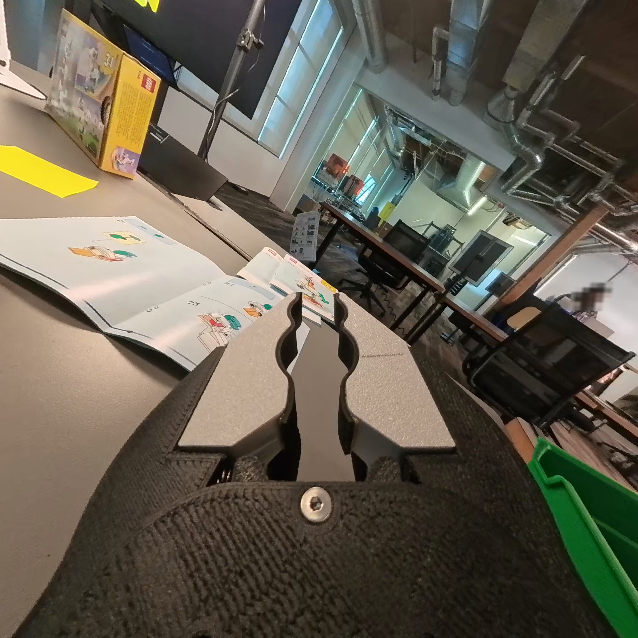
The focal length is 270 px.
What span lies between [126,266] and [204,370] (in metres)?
0.201

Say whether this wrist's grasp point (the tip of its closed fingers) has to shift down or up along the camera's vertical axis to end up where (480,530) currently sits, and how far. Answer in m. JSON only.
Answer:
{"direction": "down", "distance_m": 0.050}

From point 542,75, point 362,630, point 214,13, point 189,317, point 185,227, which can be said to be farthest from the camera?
point 542,75

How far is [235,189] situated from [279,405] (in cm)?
485.1

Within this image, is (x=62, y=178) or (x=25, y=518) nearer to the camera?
(x=25, y=518)

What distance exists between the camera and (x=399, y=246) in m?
3.055

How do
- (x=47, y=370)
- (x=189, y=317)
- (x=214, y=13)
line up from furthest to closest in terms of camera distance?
(x=214, y=13) → (x=189, y=317) → (x=47, y=370)

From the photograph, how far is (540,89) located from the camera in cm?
283.7

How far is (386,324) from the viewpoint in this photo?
306.8 cm

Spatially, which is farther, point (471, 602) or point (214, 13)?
point (214, 13)

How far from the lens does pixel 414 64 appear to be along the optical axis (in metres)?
4.147

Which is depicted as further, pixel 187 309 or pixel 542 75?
pixel 542 75

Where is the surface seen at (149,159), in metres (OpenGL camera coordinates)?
(-0.330, 0.310, -0.521)

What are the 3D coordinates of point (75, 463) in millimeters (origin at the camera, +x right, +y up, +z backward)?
(-105, -62, -116)

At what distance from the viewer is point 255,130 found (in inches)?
162.17

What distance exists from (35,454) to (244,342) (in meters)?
0.103

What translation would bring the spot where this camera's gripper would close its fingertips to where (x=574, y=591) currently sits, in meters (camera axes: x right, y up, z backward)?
(0.041, -0.057, 0.110)

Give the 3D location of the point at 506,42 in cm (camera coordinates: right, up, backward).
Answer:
(214.7, 316.8, -306.9)

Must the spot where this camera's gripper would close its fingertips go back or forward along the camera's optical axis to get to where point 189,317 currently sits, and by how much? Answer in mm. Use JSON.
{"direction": "forward", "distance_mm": 64}

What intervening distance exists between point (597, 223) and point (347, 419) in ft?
18.694

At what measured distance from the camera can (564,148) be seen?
138.98 inches

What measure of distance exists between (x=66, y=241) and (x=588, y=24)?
462.8 centimetres

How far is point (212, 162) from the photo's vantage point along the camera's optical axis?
3831 mm

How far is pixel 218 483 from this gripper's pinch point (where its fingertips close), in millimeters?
109

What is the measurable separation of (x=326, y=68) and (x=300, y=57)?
618 mm

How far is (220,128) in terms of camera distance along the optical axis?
3625 mm

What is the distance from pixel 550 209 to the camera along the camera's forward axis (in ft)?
15.892
